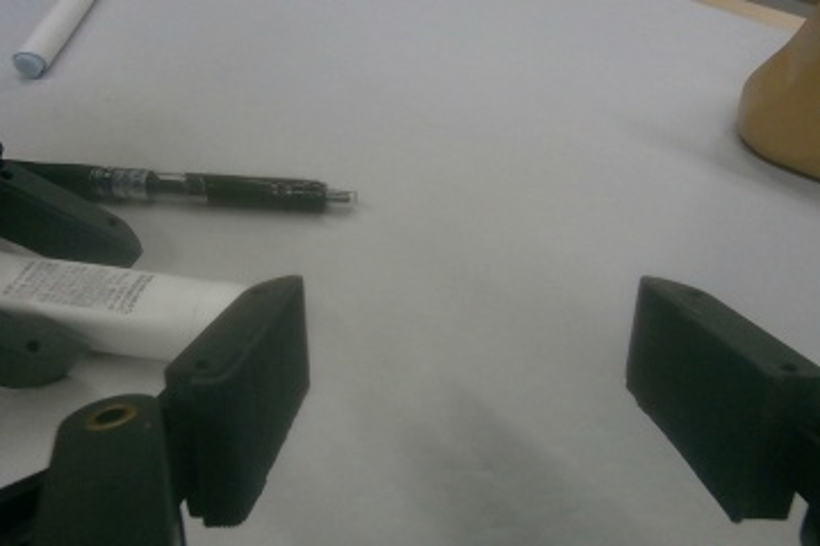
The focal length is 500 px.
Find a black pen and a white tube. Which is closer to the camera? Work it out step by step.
Black pen: pixel (99, 183), depth ~ 18.0 cm
White tube: pixel (140, 312), depth ~ 12.8 cm
Depths: 12.8 < 18.0
Answer: white tube
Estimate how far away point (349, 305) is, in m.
0.161
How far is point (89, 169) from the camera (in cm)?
18.2
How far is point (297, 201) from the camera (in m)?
0.182
